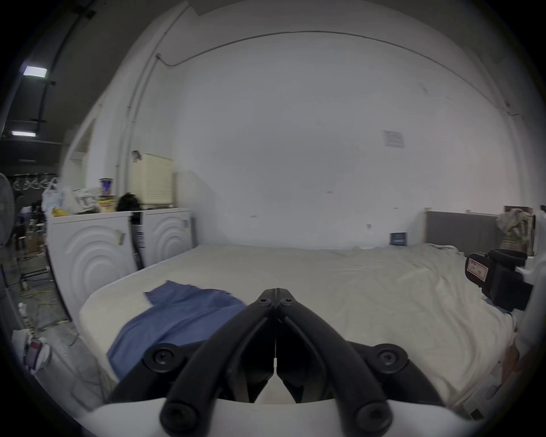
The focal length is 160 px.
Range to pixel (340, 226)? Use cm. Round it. approx. 126 cm
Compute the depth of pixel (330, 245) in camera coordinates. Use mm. approx. 1278 mm
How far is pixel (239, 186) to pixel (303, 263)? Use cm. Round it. approx. 88 cm
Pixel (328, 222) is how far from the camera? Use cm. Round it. approx. 127 cm
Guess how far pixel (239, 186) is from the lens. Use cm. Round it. approx. 140 cm
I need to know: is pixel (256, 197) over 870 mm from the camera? yes
